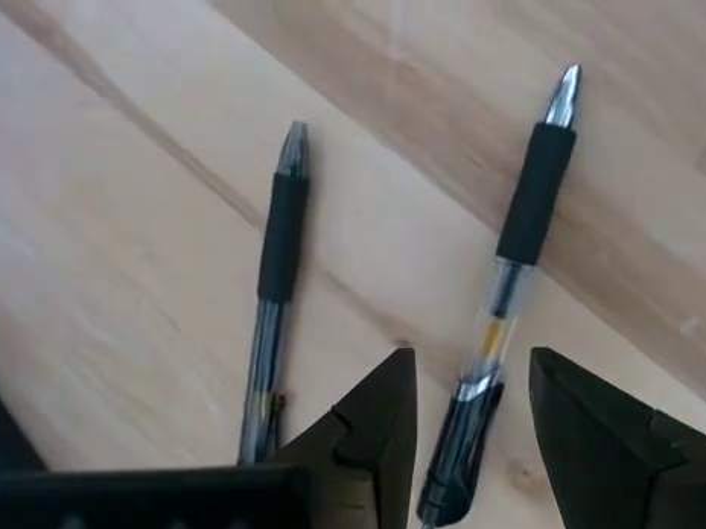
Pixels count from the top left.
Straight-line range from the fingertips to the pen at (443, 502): 0.06m.
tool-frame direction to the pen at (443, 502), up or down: Down.
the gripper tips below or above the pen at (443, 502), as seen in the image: Above.
